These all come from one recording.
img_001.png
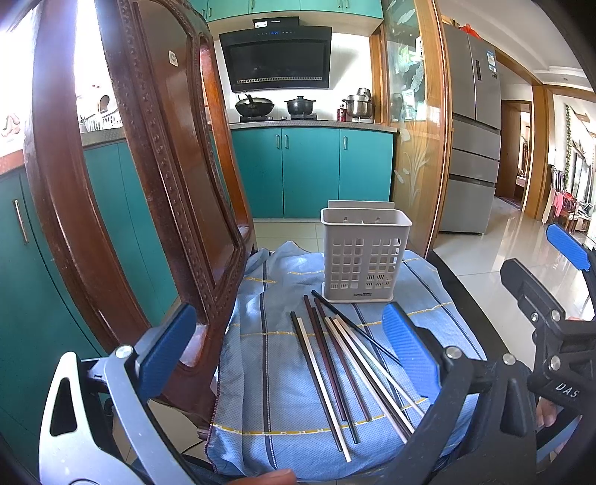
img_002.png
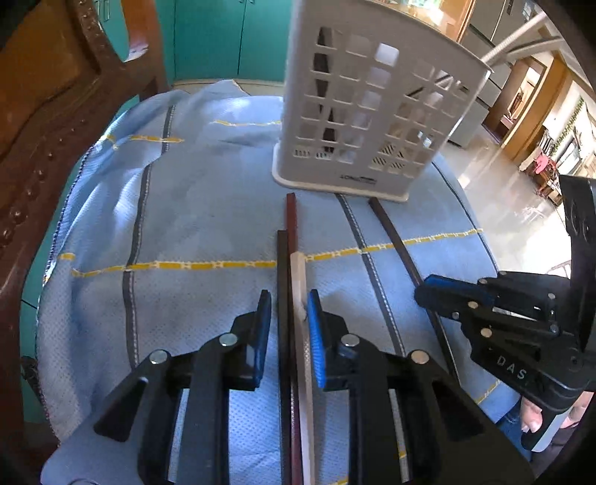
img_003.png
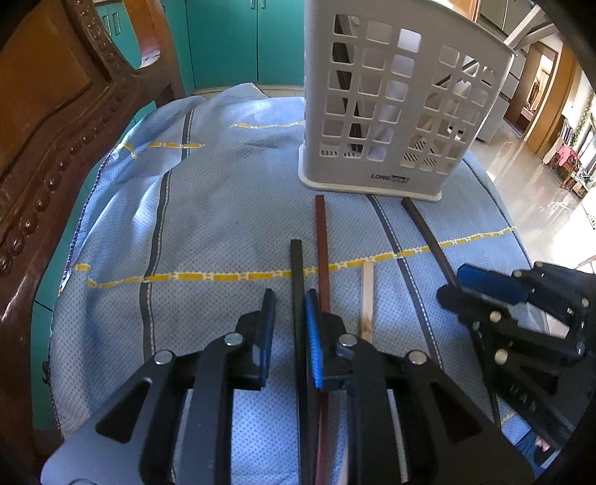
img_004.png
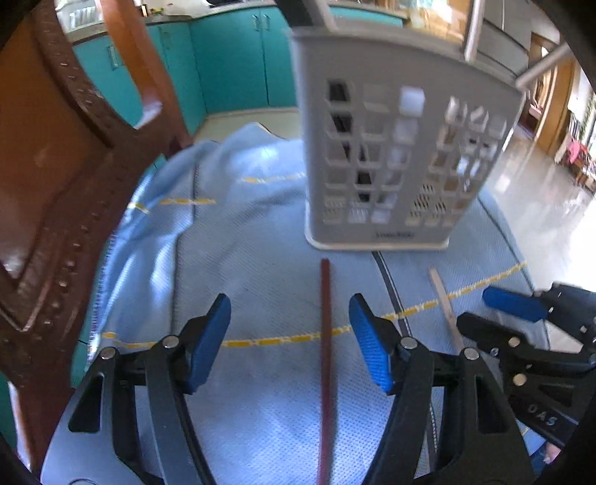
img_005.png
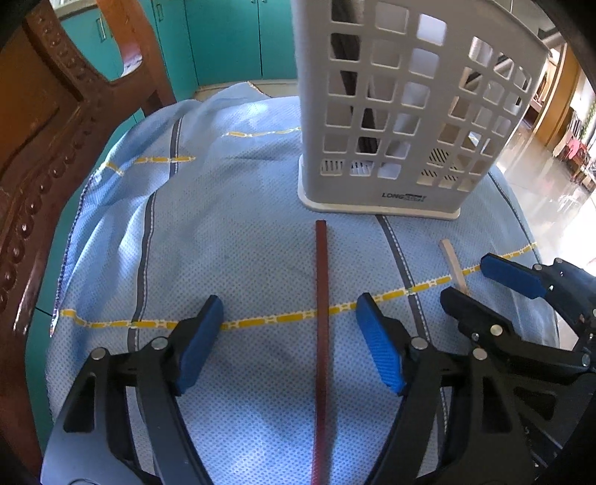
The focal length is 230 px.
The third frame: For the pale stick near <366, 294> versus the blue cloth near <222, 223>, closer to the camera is the pale stick.
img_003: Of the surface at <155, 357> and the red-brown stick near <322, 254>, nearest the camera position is the surface at <155, 357>.
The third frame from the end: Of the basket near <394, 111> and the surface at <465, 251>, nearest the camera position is the basket near <394, 111>.
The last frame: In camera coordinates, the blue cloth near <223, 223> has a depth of 142 millimeters.
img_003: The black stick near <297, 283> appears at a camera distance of 129 millimeters.
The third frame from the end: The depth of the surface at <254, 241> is 143 millimeters.
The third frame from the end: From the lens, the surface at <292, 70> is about 1151 millimeters away.
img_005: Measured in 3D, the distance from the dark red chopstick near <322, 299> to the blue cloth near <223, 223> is 76 millimeters.
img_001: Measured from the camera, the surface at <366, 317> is 354 millimeters away.
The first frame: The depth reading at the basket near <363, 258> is 349 millimeters.
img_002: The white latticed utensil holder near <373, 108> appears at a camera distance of 124 millimeters.
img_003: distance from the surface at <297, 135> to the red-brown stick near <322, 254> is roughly 129 millimeters
